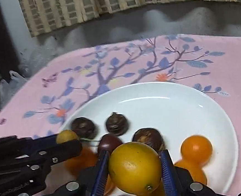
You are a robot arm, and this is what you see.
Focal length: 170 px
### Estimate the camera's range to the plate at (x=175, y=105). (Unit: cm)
Around 26.4cm.

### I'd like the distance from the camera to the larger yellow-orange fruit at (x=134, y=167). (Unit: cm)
Around 9.9cm.

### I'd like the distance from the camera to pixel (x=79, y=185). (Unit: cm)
Around 7.3cm.

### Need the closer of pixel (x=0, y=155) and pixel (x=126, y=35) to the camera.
Pixel (x=0, y=155).

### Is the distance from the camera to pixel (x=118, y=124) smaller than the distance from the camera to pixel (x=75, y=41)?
Yes.

